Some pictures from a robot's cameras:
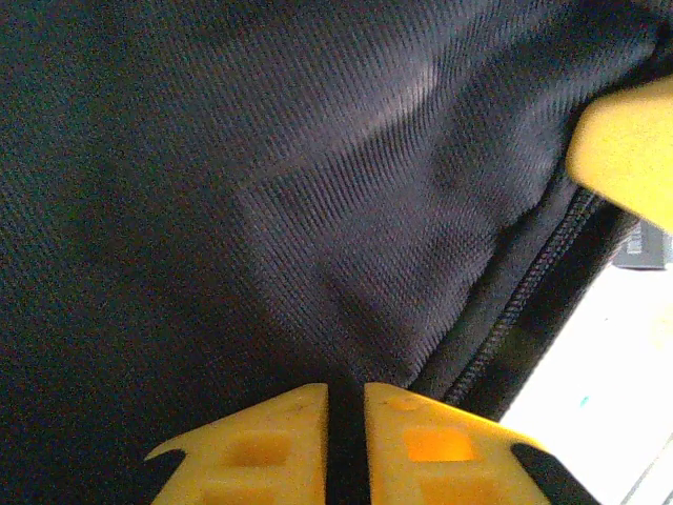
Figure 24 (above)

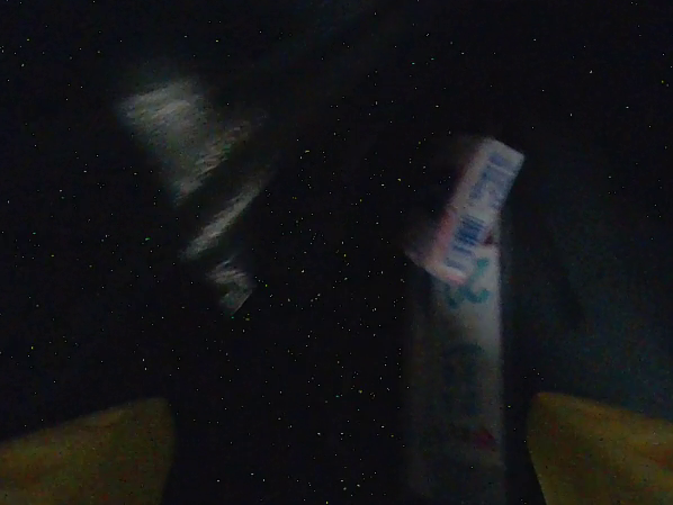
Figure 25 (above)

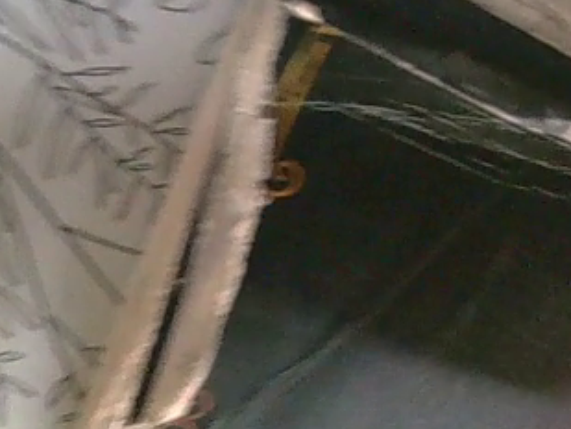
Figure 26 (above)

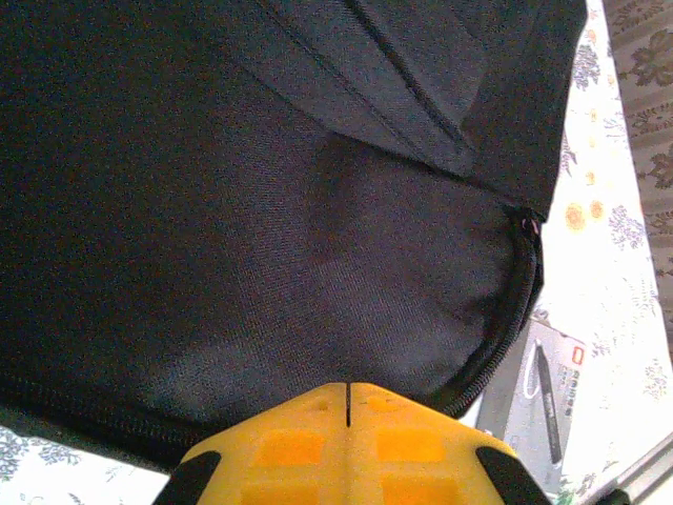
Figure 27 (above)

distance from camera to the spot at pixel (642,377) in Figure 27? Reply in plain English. Along the camera's viewing axis, the spot at pixel (642,377) in Figure 27 is 50.3 centimeters out.
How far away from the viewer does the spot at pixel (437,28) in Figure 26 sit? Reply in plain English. The distance between the lens and the spot at pixel (437,28) in Figure 26 is 8.6 centimeters.
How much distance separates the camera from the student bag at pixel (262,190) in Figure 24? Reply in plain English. The depth of the student bag at pixel (262,190) in Figure 24 is 7.4 centimeters.
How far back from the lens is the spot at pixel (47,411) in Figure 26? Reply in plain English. The spot at pixel (47,411) in Figure 26 appears at a camera distance of 10.8 centimeters.
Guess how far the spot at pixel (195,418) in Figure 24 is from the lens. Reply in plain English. The spot at pixel (195,418) in Figure 24 sits 8.8 centimeters from the camera.
